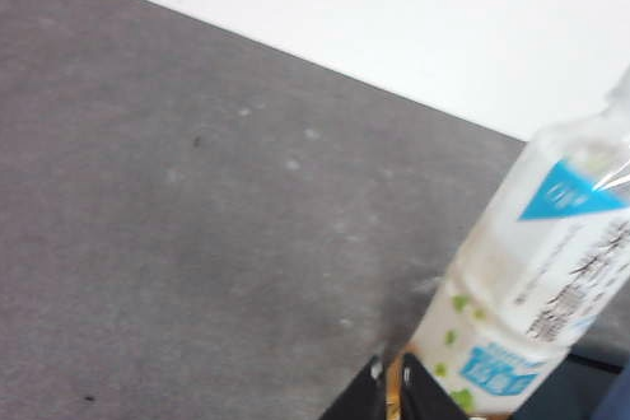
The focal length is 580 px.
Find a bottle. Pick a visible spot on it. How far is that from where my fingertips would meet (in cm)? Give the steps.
Where the fingertips would meet: at (398, 373), depth ≈ 12.3 cm
Bottle: at (575, 217), depth ≈ 20.6 cm
Ahead = object depth − fingertip depth = 20.6 − 12.3 = 8.3 cm
Right of the fingertips ≈ 6.4 cm
Down from the fingertips ≈ -3.6 cm
Straight-line distance = √(ahead² + right² + down²) = √(8.3² + 6.4² + (-3.6)²) = 11.1 cm
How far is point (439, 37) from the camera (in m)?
0.694
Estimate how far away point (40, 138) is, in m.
0.374
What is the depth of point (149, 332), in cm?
29.0
